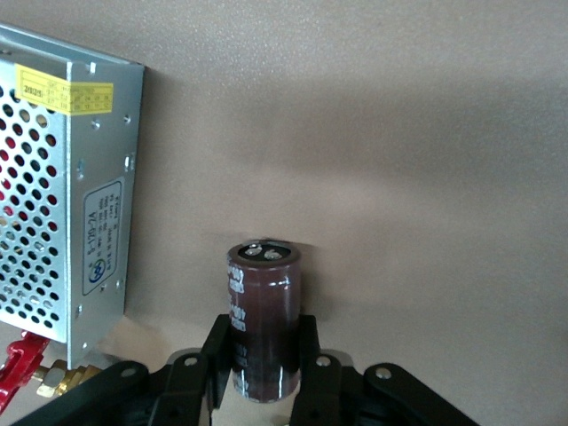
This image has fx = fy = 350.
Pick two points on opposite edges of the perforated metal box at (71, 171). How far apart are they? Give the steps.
Actual span ~ 13.2 cm
Edge pixels: (71, 44), (71, 364)
Apparent span = 364 - 44 = 320 px
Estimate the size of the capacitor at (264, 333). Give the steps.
Actual span ~ 6.8 cm
Edge pixels: (264, 240), (264, 402)
Apparent span = 402 - 240 = 162 px
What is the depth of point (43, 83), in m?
0.102
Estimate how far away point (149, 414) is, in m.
0.106
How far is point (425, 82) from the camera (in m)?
0.117
